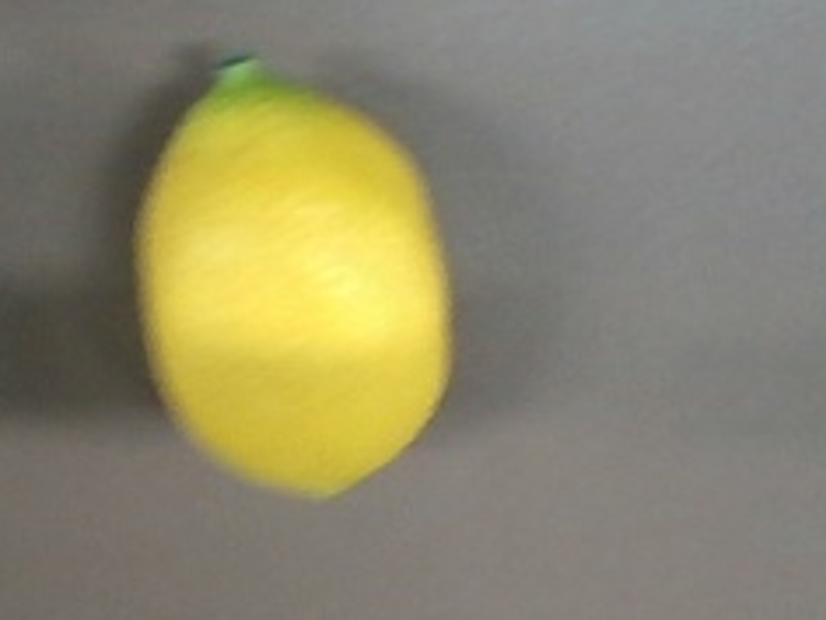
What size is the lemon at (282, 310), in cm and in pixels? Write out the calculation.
Physical size ≈ 7.6 cm
Edges: (211, 454), (375, 125)
Size in the image = sqrt((375 - 211)^2 + (454 - 125)^2) = 368 px
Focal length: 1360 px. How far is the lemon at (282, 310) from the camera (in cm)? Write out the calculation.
Depth = focal length * physical size / size in the image = 1360 * 7.6 / 368 = 28.1 cm
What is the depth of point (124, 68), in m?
0.300
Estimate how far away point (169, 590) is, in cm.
33.2
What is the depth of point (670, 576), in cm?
33.1
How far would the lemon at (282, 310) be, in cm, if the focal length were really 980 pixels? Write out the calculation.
Depth = focal length * physical size / size in the image = 980 * 7.6 / 368 = 20.2 cm
